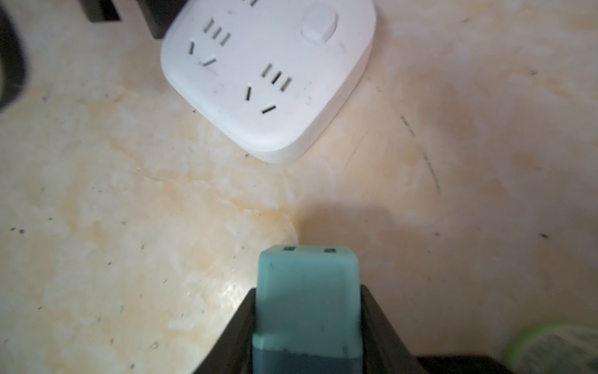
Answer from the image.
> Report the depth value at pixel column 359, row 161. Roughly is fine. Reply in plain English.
Roughly 12 centimetres.
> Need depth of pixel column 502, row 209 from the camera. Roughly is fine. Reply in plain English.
That's 11 centimetres.
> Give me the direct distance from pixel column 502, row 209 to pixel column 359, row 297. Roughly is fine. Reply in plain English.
Best guess: 9 centimetres.
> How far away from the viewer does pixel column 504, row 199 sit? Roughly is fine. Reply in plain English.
The depth is 11 centimetres.
